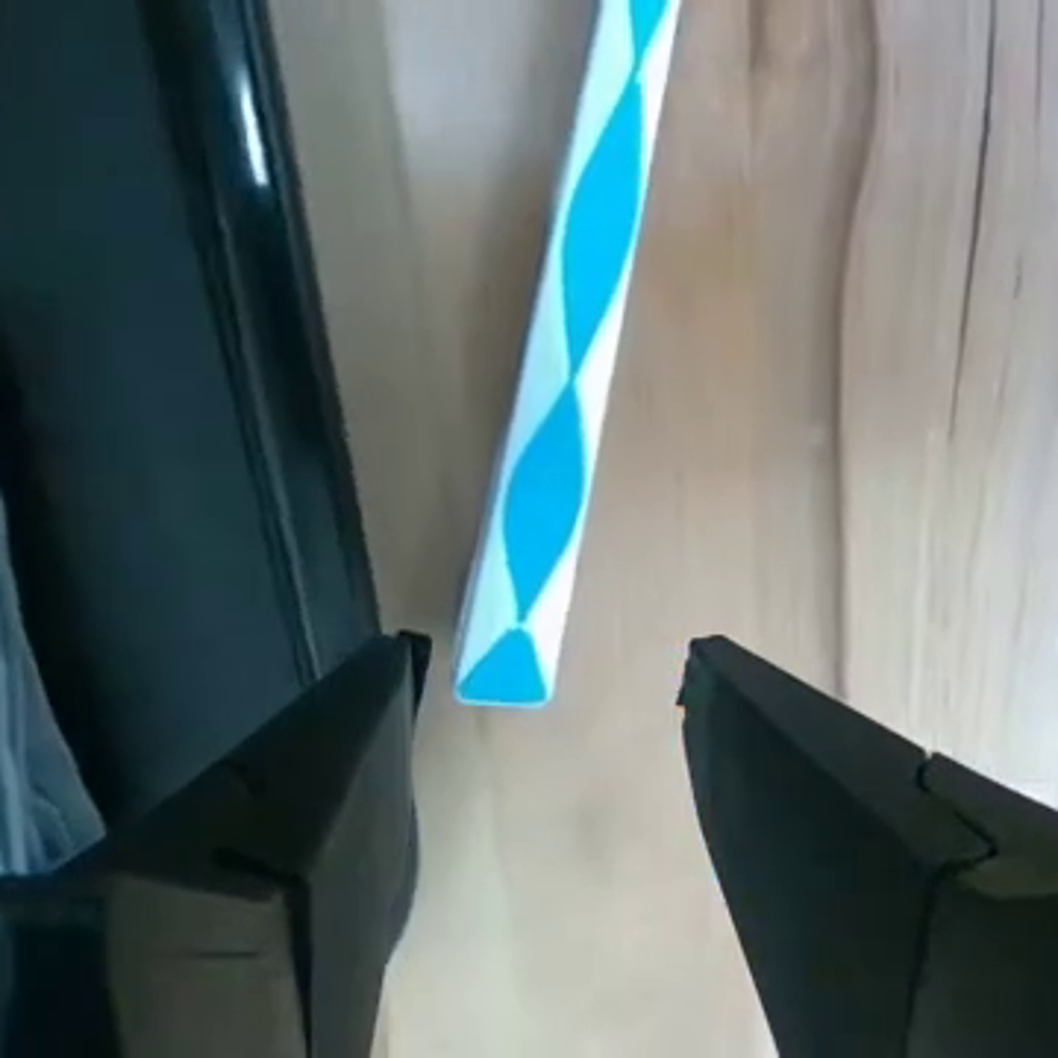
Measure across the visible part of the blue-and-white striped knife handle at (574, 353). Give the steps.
True span: about 1.2 cm
Endpoints: (526, 344), (616, 361)
Span in the image = sqrt((616 - 526)^2 + (361 - 344)^2) = 92 px
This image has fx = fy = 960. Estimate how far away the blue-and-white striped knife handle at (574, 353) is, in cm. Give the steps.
Distance from the camera = focal length * true span / span in the image = 960 * 1.2 / 92 = 12.5 cm
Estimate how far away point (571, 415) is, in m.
0.123
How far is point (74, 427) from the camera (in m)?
0.145
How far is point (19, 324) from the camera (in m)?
0.139
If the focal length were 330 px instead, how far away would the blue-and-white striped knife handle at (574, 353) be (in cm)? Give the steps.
Distance from the camera = focal length * true span / span in the image = 330 * 1.2 / 92 = 4.3 cm
